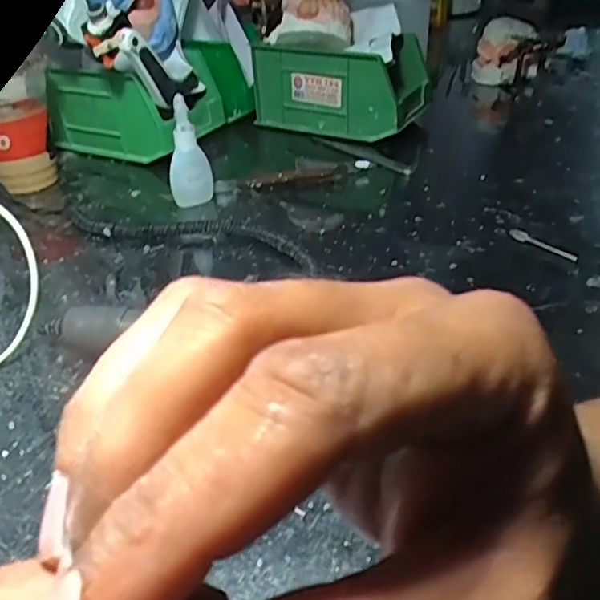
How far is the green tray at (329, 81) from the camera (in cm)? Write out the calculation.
Endpoints: (254, 94), (430, 85)
Physical size ≈ 19.3 cm
Size in the image = √((430 − 254)² + (94 − 85)²) = 176 px
Focal length ≈ 600 px
Distance from the camera = focal length × physical size ÷ size in the image = 600 × 19.3 ÷ 176 = 65.8 cm
